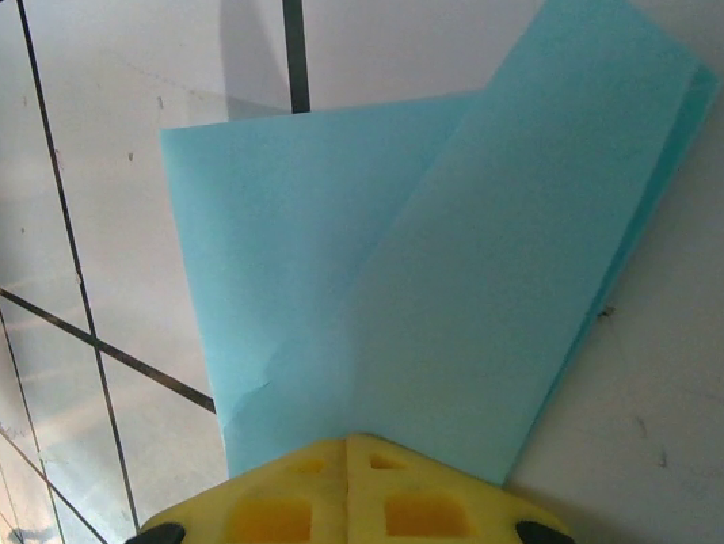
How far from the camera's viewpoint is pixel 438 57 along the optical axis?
64mm

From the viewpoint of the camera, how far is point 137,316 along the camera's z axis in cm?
13.6

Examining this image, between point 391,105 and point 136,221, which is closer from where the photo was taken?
point 391,105

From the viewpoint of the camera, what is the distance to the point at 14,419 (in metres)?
0.265

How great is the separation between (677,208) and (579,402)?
25mm

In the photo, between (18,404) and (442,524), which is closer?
(442,524)

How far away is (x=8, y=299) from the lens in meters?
0.211

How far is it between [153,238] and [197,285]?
0.019 m

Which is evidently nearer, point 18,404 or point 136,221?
point 136,221

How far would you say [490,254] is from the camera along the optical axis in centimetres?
6.6

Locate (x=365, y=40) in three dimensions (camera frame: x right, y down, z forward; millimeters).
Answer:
(0, -30, 69)

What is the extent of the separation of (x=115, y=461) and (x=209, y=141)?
0.135m

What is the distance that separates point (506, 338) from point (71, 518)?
255 mm

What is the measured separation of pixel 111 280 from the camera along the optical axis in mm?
140

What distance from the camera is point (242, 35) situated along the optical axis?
0.274 ft

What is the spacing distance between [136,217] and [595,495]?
106mm

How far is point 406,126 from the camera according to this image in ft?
0.226

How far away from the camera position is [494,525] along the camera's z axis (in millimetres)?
63

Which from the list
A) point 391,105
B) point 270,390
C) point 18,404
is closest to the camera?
point 391,105

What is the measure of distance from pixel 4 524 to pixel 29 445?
0.592ft

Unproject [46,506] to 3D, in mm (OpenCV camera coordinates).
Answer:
(-164, 122, 269)

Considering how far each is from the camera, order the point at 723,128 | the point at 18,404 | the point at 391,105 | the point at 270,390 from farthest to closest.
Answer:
the point at 18,404 → the point at 270,390 → the point at 391,105 → the point at 723,128

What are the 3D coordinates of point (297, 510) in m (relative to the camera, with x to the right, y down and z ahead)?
(-0.009, 0.032, 0.071)
